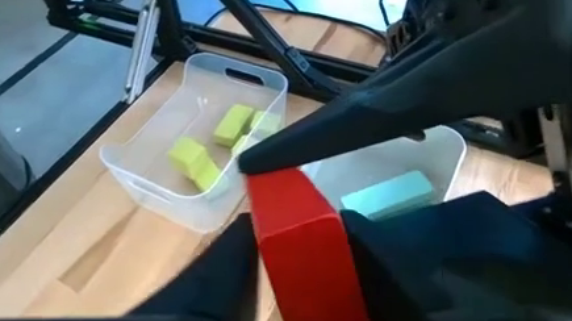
Looking at pixel x=304, y=129 and pixel x=204, y=105, the one further back is pixel x=204, y=105.
In camera coordinates, pixel x=159, y=130 has a depth of 0.56 m.
The camera depth at pixel x=75, y=136 is 0.57 m.
From where the picture was taken, pixel x=163, y=159 is about 0.53 m away.
